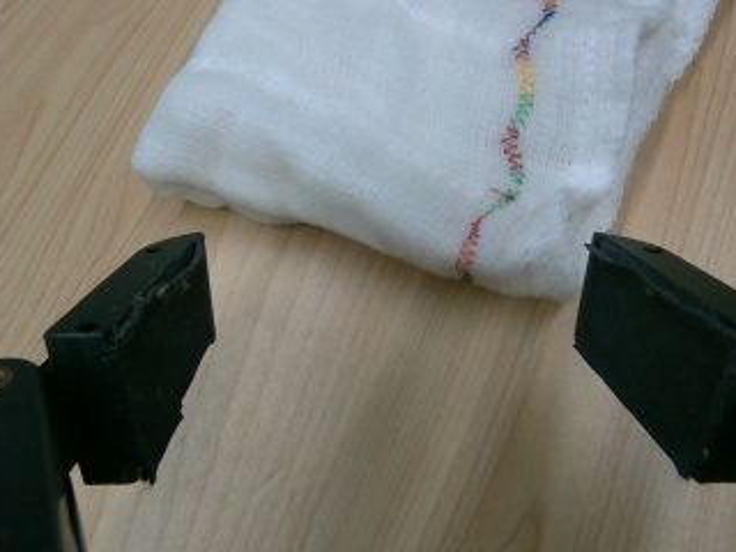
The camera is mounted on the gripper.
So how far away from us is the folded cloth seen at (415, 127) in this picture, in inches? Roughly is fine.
Estimated at 6 inches.
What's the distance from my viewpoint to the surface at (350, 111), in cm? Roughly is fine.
14 centimetres, roughly.
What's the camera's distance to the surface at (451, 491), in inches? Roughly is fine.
About 5 inches.
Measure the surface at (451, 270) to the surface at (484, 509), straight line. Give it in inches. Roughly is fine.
Straight line: 2 inches.
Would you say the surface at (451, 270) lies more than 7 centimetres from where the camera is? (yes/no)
Yes
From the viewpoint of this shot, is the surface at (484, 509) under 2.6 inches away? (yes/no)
No
